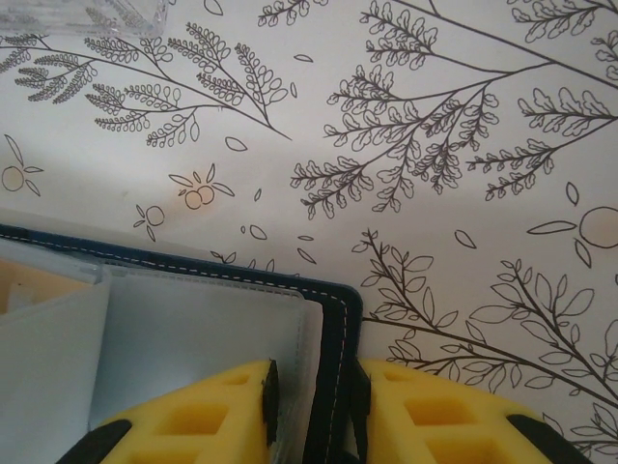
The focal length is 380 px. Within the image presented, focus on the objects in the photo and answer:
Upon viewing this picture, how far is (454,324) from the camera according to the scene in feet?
0.285

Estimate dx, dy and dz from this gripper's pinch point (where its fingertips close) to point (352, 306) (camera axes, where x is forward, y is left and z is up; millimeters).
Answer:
(-2, -9, 17)

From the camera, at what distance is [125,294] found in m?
0.100

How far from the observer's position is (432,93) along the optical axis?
8.6cm

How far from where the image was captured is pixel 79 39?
0.355 ft

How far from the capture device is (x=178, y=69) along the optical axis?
0.101 m

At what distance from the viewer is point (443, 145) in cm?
8.6

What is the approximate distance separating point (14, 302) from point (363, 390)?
0.307ft

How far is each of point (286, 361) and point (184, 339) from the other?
2.7cm

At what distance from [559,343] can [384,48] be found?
77 millimetres

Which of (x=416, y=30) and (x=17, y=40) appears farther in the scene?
(x=17, y=40)

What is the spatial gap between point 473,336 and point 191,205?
3.06 inches

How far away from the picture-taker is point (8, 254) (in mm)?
101

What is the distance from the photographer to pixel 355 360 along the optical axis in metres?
0.090

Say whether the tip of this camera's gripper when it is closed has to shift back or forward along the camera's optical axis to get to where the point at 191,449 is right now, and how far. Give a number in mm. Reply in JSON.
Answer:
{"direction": "back", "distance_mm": 35}

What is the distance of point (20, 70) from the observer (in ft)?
0.373

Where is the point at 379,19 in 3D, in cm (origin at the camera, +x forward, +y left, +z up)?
(8.8, -1.6, 5.0)

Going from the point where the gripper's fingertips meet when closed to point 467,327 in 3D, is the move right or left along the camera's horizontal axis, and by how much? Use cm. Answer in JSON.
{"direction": "right", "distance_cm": 3.5}

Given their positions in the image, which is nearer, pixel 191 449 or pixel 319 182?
pixel 191 449

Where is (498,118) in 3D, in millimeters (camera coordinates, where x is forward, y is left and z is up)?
(83, -41, 25)

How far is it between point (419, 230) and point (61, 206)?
103 millimetres

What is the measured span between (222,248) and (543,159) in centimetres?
7.9

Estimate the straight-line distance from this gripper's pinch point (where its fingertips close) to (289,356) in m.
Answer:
0.008

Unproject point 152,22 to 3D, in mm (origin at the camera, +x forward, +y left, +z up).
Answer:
(103, 44, 57)

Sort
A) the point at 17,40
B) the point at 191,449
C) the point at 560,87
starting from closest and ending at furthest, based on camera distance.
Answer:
the point at 191,449 < the point at 560,87 < the point at 17,40

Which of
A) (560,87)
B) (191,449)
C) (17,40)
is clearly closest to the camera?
(191,449)

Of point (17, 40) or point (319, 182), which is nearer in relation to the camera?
point (319, 182)
